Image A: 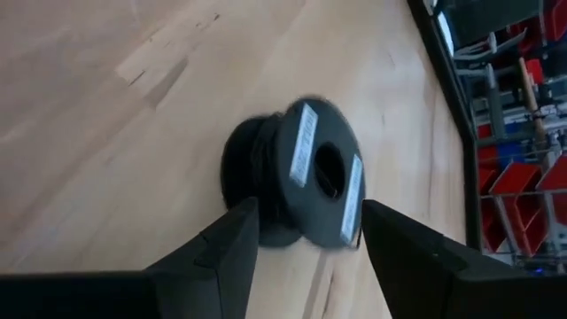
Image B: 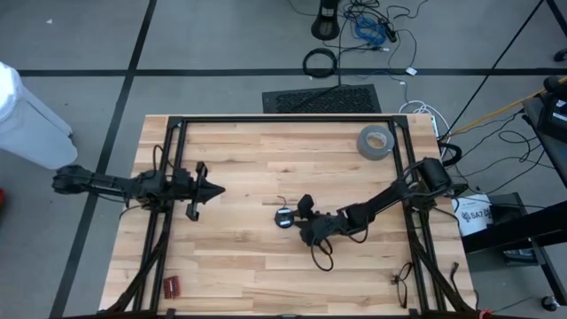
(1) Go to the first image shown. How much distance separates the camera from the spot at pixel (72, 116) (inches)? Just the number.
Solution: 3.4
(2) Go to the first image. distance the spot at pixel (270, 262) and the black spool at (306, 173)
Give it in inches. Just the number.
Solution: 2.0
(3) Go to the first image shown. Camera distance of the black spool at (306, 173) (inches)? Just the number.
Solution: 4.4
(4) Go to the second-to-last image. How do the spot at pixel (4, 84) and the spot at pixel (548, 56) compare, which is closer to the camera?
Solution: spot at pixel (4, 84)
